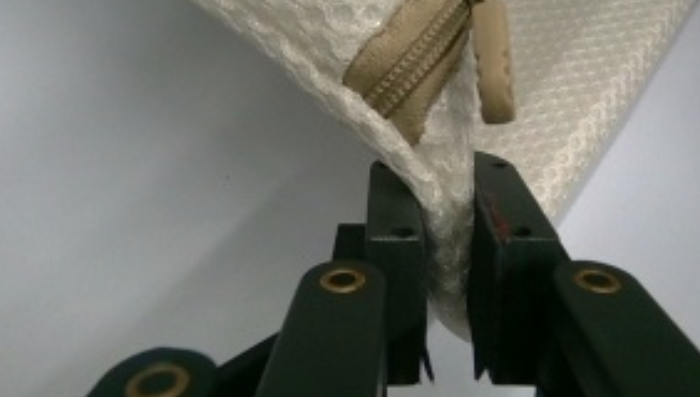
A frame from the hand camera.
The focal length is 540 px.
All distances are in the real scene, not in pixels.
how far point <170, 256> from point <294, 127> 4.3 centimetres.
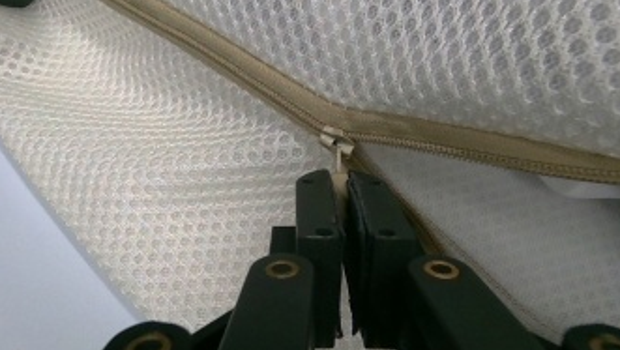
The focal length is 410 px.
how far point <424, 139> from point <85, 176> 9.7 centimetres.
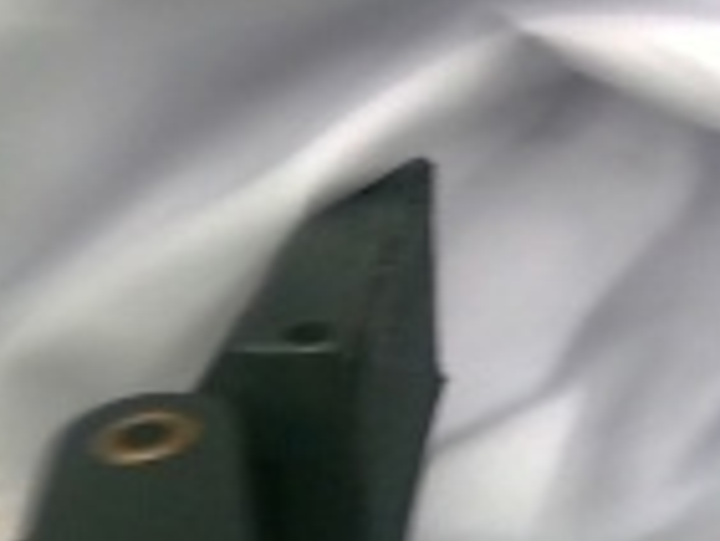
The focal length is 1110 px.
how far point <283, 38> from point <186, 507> 5.0 centimetres.
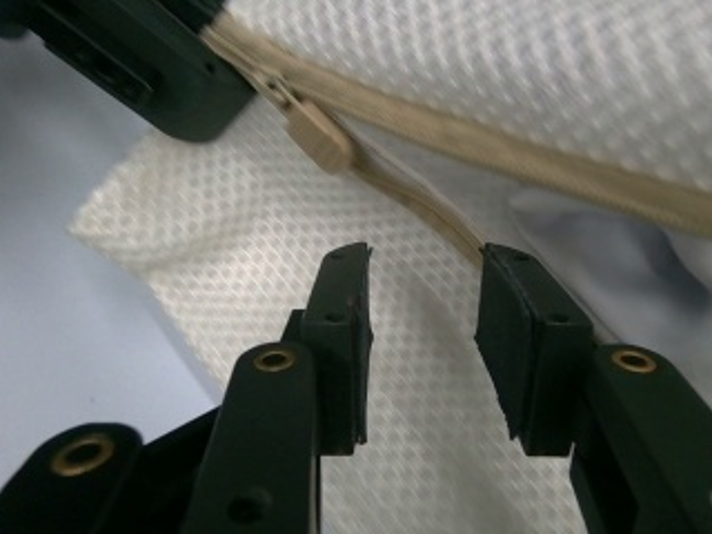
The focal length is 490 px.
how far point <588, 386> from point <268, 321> 7.9 centimetres.
